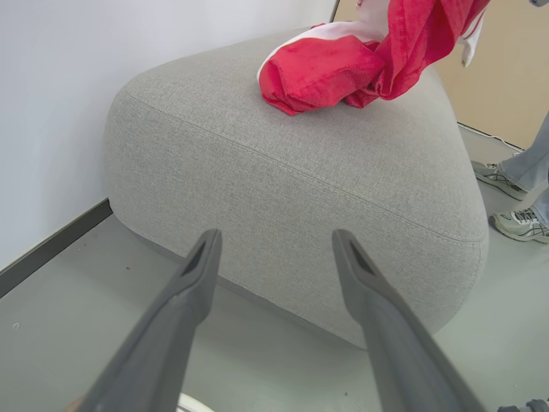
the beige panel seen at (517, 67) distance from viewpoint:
123.1 cm
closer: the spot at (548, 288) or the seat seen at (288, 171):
The seat seen at (288, 171)
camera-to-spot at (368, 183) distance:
29.7 cm
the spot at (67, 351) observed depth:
40.2 cm
